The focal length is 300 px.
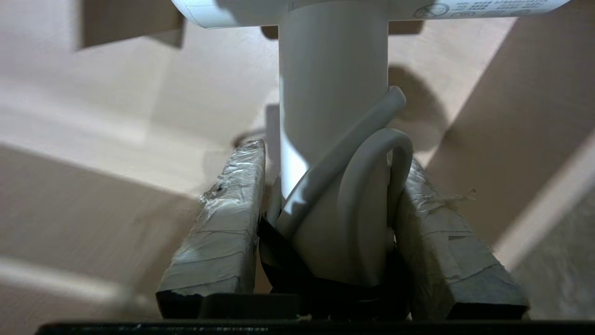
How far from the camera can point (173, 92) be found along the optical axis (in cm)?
25.0

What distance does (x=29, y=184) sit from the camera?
25.9 cm

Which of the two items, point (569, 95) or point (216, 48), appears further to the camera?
point (216, 48)

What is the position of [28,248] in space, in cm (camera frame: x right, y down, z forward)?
(-19.4, 5.6, 21.3)

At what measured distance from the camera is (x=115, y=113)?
261 millimetres

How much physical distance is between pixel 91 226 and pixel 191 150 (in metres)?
0.10

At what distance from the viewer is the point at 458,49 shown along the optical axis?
0.22 meters

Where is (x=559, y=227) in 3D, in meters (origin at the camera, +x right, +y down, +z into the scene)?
(0.216, 0.048, 0.244)

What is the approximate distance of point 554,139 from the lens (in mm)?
154

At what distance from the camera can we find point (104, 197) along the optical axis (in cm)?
27.3

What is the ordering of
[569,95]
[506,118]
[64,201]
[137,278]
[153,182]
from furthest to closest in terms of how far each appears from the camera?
1. [153,182]
2. [64,201]
3. [137,278]
4. [506,118]
5. [569,95]

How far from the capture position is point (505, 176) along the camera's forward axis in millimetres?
178

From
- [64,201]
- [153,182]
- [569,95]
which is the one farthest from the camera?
[153,182]

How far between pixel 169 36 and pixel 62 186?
16.8cm

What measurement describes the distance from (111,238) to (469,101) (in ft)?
1.01

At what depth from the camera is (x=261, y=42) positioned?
0.753 ft

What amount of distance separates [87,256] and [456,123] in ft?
1.00

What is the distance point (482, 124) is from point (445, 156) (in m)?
0.04

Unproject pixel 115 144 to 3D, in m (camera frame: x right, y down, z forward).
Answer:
(-0.171, -0.024, 0.277)

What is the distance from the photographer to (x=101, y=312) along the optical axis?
0.681ft

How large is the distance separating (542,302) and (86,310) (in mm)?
355

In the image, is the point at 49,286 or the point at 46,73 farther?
the point at 46,73

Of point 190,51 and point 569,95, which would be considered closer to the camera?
point 569,95
